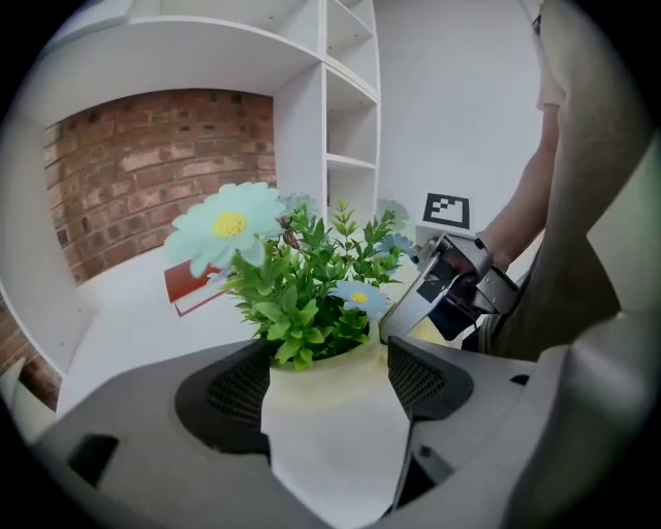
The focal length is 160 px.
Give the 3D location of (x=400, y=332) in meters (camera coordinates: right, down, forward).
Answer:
(0.068, 0.068, 0.140)

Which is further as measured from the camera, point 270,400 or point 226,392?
point 270,400

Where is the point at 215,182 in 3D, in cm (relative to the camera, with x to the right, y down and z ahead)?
(-37.8, -26.4, 40.5)

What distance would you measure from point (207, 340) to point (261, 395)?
0.185 m

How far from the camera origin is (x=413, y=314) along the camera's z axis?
13.7 cm

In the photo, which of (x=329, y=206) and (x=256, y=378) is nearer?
(x=256, y=378)

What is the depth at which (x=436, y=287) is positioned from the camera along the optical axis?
133 mm

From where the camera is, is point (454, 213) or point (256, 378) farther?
point (454, 213)

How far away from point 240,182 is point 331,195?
39.4 cm

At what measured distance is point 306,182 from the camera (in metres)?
0.399

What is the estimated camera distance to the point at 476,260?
11.5 centimetres

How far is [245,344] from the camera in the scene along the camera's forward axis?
0.225ft

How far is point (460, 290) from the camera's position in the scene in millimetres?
157

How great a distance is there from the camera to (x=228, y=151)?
1.292ft

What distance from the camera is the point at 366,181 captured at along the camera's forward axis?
55.5 cm

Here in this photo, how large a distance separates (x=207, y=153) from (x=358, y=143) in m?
0.529

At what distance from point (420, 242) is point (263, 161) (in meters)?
0.600

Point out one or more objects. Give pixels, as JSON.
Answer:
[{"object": "flower pot", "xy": [332, 425]}]
